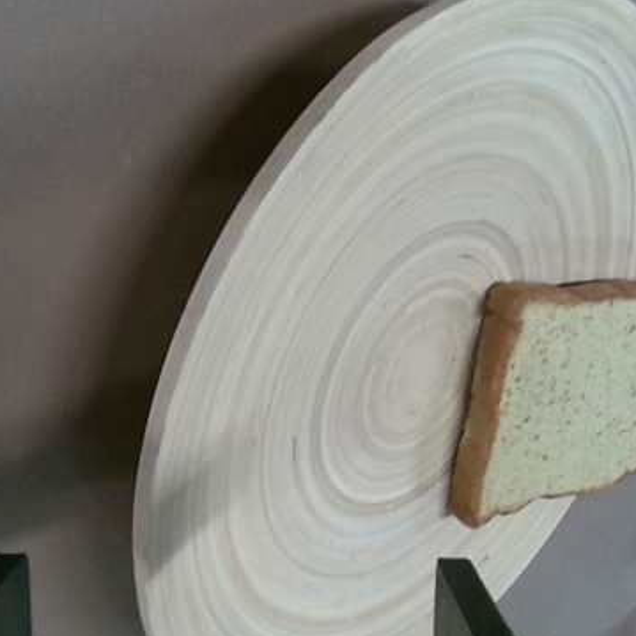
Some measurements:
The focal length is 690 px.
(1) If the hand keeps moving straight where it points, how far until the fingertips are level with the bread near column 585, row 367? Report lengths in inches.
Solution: Looks like 5.9 in.
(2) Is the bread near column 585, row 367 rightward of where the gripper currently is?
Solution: Yes.
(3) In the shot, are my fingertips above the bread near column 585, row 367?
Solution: No.
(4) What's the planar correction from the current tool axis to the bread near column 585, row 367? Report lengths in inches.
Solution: Move the gripper 5.9 in to the right and 0.9 in up.
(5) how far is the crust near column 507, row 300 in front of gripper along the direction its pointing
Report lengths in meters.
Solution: Roughly 0.127 m ahead of the tips.
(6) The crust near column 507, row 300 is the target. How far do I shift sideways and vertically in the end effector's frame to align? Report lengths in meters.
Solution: To center the crust near column 507, row 300 on the tool axis, the gripper moves 0.106 m to the right and 0.056 m up.
